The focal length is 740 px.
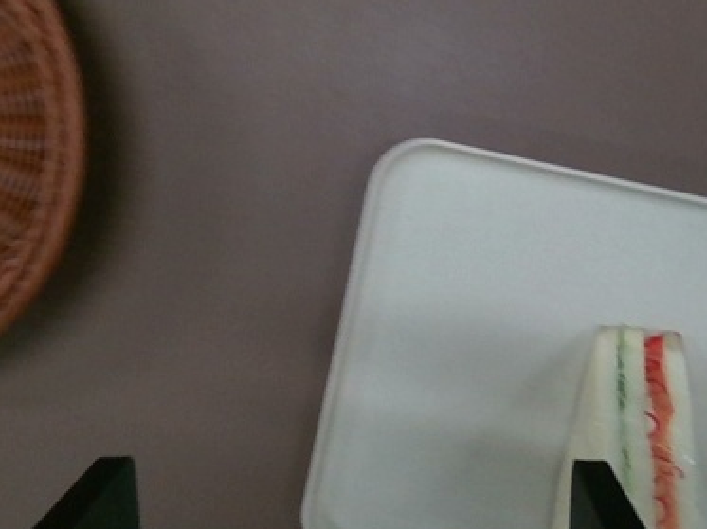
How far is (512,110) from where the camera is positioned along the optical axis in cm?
41.7

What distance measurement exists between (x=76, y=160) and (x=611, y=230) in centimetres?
29.8

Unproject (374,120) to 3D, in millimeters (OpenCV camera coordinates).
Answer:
(13, -85, 430)

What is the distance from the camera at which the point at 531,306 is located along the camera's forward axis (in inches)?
16.84

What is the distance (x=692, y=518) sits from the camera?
0.387 metres

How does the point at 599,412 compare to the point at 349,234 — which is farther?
the point at 349,234

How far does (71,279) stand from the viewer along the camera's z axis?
0.470 meters

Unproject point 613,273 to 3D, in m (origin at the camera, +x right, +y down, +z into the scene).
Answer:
(0.152, 0.005, 0.418)

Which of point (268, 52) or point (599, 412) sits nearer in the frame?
point (599, 412)

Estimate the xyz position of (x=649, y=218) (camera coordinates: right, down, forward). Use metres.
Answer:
(0.171, -0.026, 0.411)

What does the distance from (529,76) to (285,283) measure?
0.621 ft

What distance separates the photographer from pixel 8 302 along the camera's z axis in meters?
0.417

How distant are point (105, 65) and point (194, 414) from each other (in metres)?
0.220

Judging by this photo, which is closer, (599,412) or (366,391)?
(599,412)

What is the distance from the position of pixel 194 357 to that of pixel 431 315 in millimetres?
149

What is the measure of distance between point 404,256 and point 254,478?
0.552 ft

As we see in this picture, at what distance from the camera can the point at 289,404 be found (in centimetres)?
46.0

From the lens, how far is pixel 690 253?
0.409 m

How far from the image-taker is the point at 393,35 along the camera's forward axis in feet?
1.387

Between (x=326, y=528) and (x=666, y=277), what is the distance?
25.4 centimetres

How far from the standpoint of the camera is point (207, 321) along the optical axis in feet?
1.512
